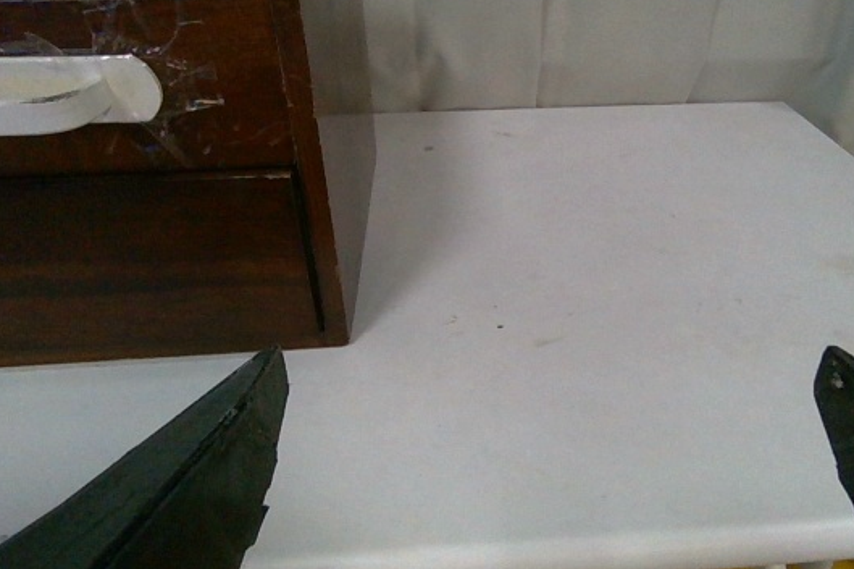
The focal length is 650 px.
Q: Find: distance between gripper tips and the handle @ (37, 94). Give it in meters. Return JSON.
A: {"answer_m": 0.280}
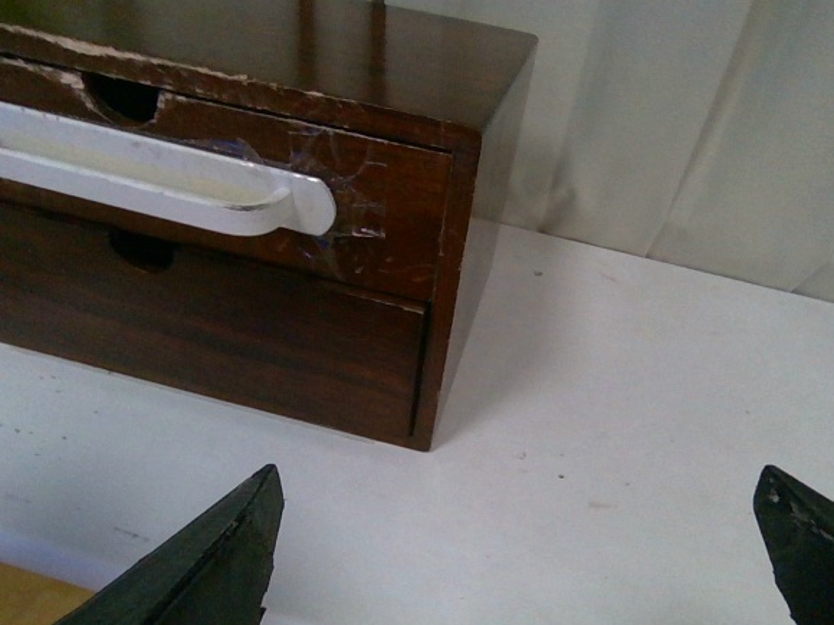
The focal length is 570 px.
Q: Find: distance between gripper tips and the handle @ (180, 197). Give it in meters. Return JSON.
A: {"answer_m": 0.224}
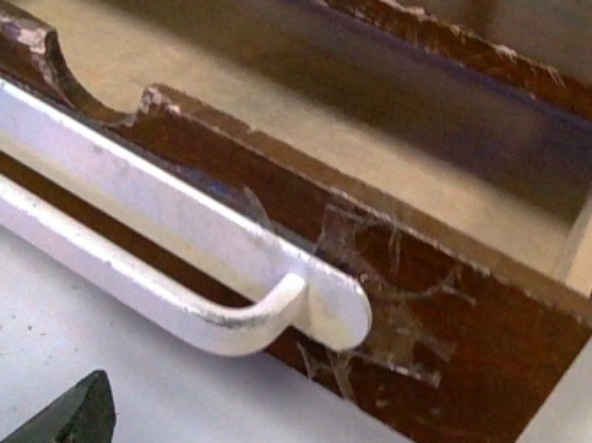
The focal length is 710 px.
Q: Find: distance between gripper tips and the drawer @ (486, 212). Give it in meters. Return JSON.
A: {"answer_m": 0.230}
